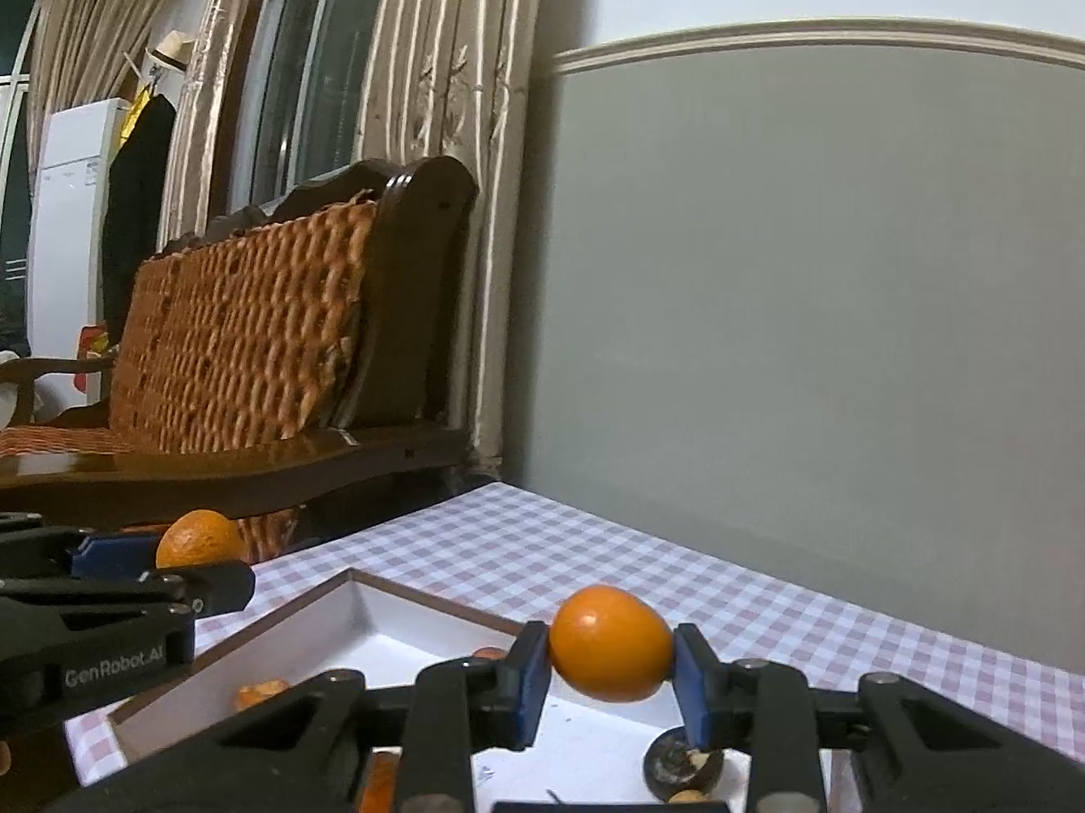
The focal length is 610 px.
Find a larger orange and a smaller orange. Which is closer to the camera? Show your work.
Larger orange: pixel (610, 644), depth ≈ 12.9 cm
Smaller orange: pixel (200, 538), depth ≈ 18.9 cm
Depths: 12.9 < 18.9
Answer: larger orange
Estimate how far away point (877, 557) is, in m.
0.535
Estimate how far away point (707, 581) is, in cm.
53.5
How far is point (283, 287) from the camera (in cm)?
72.0
